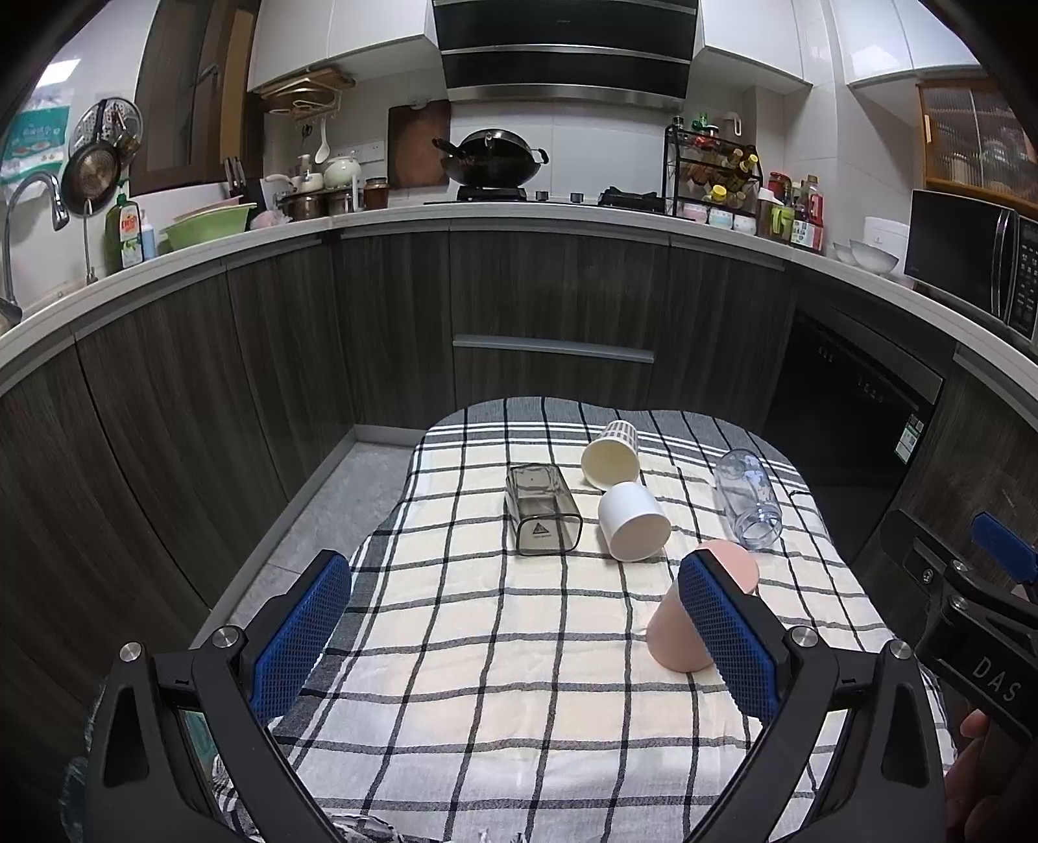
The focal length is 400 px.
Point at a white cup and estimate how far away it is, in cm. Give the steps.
Pixel: (636, 528)
Endpoints: (604, 538), (659, 504)
Size in the image = √((659 − 604)² + (538 − 504)²) = 65 px
Actual size ≈ 6.4 cm
Distance = focal length × actual size / size in the image = 400 × 6.4 / 65 = 39.4 cm
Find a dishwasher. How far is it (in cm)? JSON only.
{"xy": [852, 405], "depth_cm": 64.1}
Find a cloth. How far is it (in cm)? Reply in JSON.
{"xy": [484, 686], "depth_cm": 27.6}
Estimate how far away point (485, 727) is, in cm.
24.4
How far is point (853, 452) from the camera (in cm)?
63.1
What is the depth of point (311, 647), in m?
0.077
